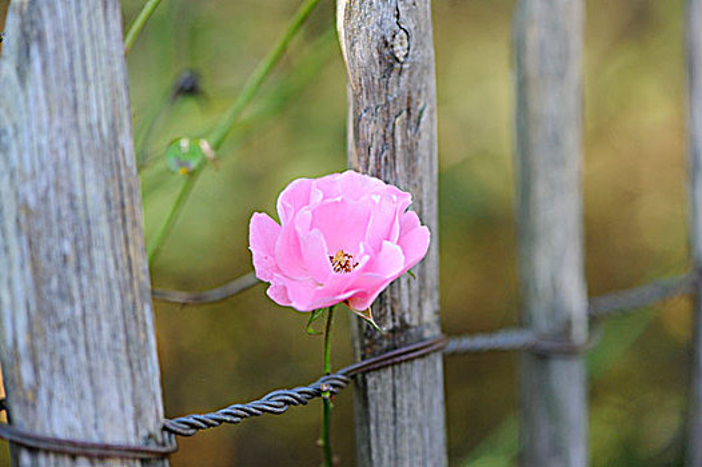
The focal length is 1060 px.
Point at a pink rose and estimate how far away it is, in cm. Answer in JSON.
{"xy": [336, 242], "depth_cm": 42.1}
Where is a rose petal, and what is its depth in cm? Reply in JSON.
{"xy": [263, 244], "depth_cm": 41.3}
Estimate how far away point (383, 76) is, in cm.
45.3
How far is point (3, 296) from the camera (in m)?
0.40
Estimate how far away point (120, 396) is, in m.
0.41
